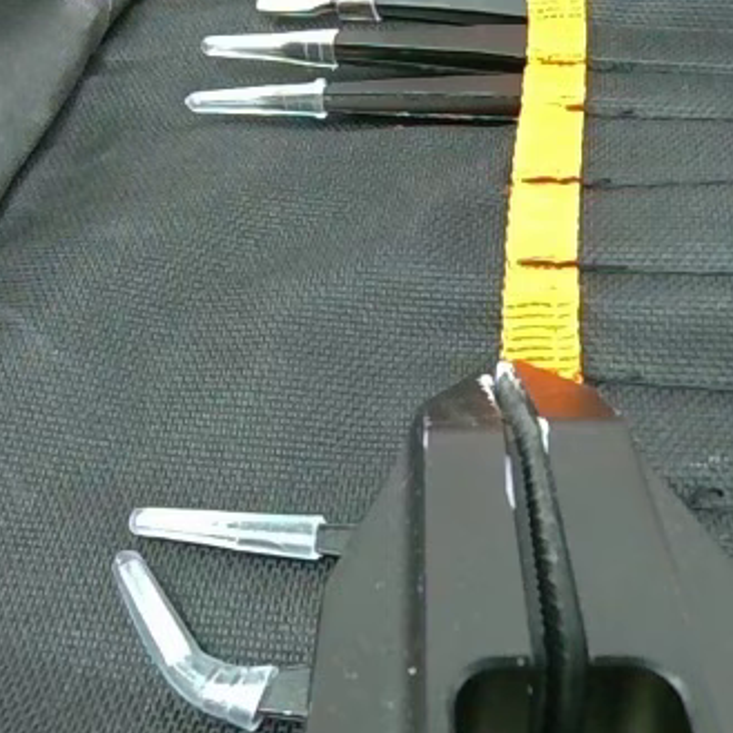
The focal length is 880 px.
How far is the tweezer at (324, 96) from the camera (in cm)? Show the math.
Physical size: about 5.8 cm
Opposite edges: (188, 96), (520, 96)
Apparent size = 520 - 188 = 332 px
Distance = focal length * physical size / apparent size = 880 * 5.8 / 332 = 15.4 cm
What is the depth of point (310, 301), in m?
0.121
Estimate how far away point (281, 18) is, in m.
0.165
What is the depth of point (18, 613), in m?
0.099
